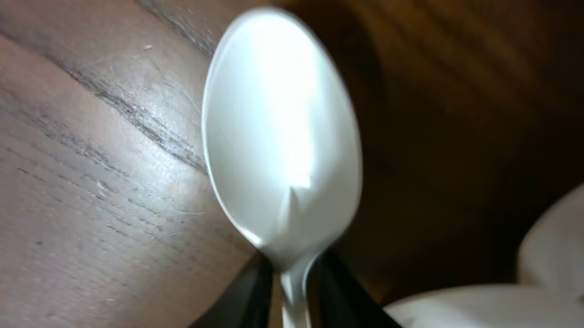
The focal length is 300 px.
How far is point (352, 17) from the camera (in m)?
0.07
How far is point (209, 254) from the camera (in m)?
0.10
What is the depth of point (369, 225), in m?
0.09
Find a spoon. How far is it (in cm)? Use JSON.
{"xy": [283, 144], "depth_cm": 7.4}
